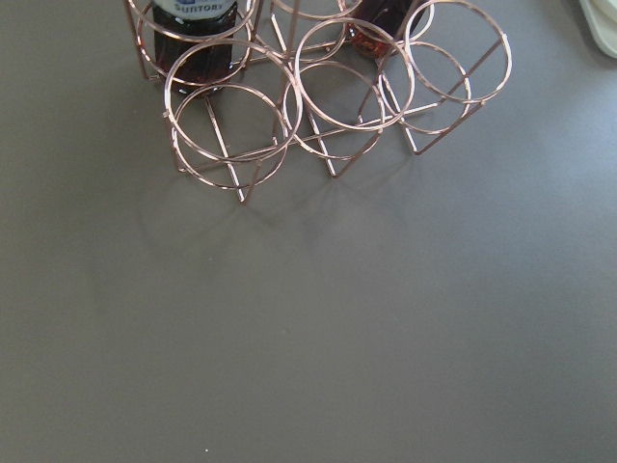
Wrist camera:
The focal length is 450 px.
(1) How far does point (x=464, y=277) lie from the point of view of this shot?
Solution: 0.424 m
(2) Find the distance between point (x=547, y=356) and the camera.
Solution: 0.427 m
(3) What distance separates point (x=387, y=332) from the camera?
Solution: 0.397 m
